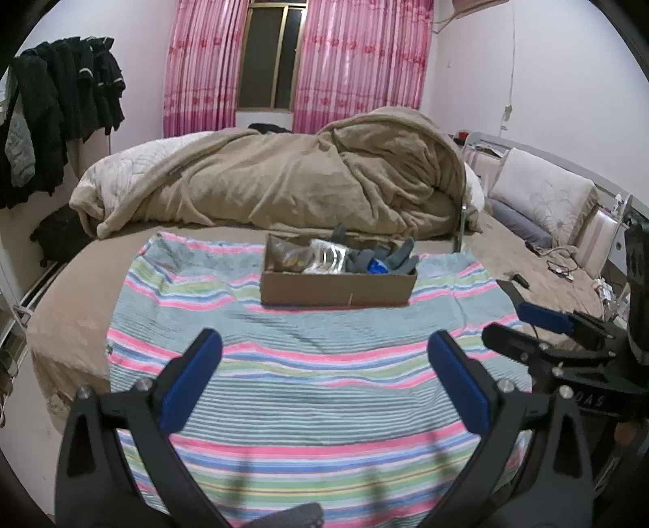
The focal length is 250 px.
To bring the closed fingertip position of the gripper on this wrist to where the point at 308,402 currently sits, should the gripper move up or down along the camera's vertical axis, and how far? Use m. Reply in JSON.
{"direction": "down", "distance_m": 0.102}

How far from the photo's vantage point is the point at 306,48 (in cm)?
204.3

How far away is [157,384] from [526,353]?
0.18m

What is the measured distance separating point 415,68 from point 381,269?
10.466 ft

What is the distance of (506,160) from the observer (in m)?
1.26

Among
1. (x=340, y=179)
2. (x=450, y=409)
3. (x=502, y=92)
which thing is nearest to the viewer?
(x=450, y=409)

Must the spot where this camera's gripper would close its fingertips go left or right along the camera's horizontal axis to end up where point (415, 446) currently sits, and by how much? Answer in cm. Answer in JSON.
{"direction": "right", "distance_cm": 9.4}

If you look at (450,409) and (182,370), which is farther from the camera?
(450,409)

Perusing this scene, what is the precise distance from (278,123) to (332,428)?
3.05 metres

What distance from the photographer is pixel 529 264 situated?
73.1cm

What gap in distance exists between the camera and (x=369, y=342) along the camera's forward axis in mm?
344

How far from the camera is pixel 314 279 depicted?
1.201 ft

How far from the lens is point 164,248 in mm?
415

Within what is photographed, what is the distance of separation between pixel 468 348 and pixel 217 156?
2.566ft

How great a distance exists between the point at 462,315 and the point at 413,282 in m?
0.13

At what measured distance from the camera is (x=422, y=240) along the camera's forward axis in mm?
762

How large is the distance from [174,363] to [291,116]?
3.08m

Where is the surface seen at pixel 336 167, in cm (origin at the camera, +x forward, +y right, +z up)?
(68.1, 4.1, 27.4)

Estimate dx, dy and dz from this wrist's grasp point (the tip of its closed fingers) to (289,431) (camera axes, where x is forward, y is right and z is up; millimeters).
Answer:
(60, -31, -121)

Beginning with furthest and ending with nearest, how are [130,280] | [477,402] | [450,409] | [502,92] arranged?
[502,92] → [130,280] → [450,409] → [477,402]

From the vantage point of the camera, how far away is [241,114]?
8.055 ft

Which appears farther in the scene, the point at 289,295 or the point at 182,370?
the point at 289,295

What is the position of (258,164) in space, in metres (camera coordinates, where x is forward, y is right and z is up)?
(0.671, -0.187, 0.287)

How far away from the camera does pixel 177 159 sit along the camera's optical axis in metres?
0.56

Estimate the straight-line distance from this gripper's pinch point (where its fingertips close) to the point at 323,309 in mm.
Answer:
266

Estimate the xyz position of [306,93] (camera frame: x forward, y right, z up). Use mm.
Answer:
(2352, -189, 1916)

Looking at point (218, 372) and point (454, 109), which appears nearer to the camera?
point (218, 372)
